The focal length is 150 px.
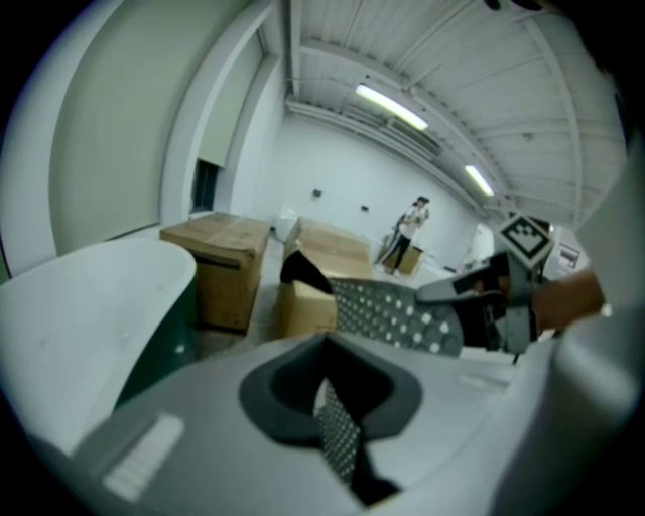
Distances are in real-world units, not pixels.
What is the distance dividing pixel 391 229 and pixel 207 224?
12.009ft

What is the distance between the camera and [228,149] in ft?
4.185

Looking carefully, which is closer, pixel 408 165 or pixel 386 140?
pixel 386 140

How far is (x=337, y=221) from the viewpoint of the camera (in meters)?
3.277

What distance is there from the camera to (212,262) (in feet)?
1.834

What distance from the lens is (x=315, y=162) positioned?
2788 millimetres

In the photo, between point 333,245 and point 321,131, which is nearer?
point 333,245

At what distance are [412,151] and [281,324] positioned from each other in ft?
12.444

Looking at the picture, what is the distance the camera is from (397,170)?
3.039 metres

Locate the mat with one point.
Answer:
(398, 313)

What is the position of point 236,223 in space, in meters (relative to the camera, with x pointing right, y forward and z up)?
(-0.617, 0.967, 0.254)

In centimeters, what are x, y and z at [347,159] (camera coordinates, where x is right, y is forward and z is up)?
(48.1, 284.4, 209.8)

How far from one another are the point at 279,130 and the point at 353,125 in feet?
4.741

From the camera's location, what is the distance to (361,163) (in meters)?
2.907

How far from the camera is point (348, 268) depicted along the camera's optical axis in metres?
0.980

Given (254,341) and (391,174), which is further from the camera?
(391,174)

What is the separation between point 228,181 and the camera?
1475 millimetres

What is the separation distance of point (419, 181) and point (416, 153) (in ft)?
2.641
